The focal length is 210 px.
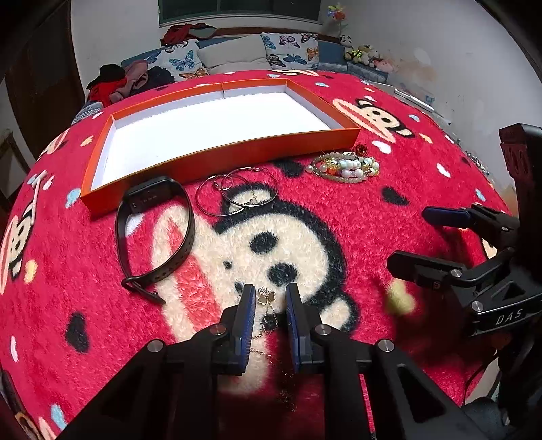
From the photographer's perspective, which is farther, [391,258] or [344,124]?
[344,124]

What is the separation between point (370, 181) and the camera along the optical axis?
20.5cm

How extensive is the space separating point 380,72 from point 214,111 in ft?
7.034

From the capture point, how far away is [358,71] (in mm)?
1552

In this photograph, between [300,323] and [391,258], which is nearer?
[300,323]

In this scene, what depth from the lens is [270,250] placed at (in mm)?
146

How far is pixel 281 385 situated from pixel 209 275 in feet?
0.276

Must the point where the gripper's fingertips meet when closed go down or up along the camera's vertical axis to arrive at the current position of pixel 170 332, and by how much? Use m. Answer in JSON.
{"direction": "down", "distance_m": 0.026}

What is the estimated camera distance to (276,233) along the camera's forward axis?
0.154m

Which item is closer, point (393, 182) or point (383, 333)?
point (383, 333)

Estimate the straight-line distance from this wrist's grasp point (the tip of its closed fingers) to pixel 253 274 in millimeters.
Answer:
16

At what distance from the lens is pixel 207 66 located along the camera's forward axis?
3.948 feet

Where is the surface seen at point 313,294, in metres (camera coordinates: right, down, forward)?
(0.028, 0.039, 0.131)

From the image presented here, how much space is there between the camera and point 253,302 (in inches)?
4.26

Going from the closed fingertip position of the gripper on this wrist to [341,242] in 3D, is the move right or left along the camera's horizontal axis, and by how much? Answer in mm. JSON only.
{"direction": "right", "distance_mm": 54}

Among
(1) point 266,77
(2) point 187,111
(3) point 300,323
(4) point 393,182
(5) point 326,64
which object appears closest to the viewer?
(3) point 300,323

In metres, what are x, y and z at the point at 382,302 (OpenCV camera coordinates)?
(0.080, 0.049, 0.130)

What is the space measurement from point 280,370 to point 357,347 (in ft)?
0.192

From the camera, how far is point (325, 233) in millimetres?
157

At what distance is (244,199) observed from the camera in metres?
0.170

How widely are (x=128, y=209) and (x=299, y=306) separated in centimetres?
15.3

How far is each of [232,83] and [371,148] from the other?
0.775ft

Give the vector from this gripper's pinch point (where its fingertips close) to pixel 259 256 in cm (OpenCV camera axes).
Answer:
(-0.8, -2.1, 1.3)

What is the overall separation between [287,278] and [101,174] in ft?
0.747

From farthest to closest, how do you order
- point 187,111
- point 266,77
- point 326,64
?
point 326,64, point 266,77, point 187,111

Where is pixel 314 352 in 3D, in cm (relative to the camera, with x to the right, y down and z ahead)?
(1.6, 4.3, 6.8)

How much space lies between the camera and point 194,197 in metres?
0.167
